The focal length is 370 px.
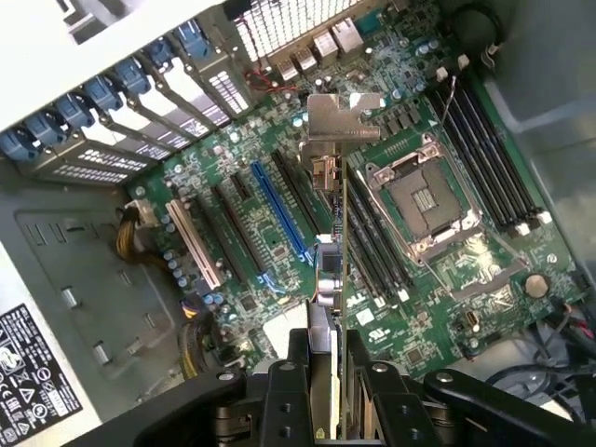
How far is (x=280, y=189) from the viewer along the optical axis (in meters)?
0.327

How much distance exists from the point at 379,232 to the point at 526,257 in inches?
5.18

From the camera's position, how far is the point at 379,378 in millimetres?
101

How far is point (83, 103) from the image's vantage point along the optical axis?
213 millimetres

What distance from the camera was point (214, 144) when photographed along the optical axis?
1.082 feet

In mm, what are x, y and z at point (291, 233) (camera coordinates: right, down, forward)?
(-5, 5, 319)

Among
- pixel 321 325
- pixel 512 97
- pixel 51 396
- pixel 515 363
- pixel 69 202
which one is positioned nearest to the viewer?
pixel 321 325

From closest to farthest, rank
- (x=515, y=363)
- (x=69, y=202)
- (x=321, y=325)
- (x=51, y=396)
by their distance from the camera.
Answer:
(x=321, y=325) → (x=51, y=396) → (x=69, y=202) → (x=515, y=363)

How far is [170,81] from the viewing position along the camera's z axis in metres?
0.224

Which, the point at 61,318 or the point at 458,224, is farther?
the point at 458,224

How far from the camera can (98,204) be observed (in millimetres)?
294

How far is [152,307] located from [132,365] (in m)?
0.061

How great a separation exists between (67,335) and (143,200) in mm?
155

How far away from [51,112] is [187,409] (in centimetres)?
20.4

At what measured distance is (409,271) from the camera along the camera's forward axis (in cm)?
32.4

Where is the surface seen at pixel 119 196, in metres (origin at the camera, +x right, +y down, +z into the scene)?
(-0.161, -0.028, 0.331)

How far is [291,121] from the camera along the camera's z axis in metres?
0.324

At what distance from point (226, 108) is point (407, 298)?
0.215 m

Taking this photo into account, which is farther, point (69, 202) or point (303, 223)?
point (303, 223)

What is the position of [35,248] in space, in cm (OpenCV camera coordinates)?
(-15.3, 1.2, 21.1)

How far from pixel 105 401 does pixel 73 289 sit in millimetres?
70

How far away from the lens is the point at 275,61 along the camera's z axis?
0.981ft
